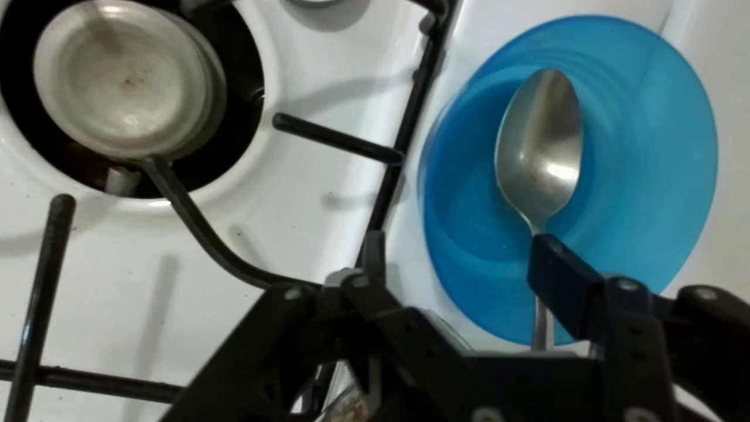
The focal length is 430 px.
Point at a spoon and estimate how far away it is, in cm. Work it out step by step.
Location: (540, 135)
Endpoints: (529, 229), (547, 69)
Apparent size = sqrt((547 - 529)^2 + (229 - 69)^2) = 161 px
Real size ≈ 6.9 cm
Depth = focal length * real size / apparent size = 430 * 6.9 / 161 = 18.4 cm
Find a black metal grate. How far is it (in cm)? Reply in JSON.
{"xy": [21, 371], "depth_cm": 15.0}
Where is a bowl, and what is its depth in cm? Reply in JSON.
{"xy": [629, 223], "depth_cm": 20.0}
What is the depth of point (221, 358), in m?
0.092
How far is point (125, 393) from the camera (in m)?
0.166
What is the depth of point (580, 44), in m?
0.169
